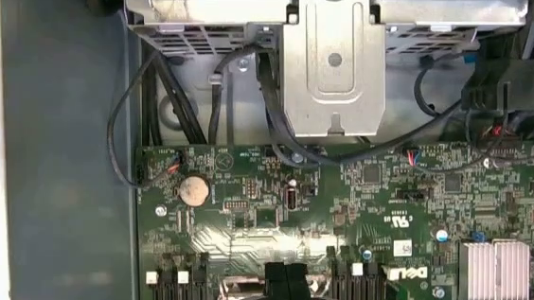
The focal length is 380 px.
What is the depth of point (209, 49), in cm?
24.3
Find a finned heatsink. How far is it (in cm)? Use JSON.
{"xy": [493, 268], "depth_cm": 25.8}
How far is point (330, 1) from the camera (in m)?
0.17
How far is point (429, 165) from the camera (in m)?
0.26
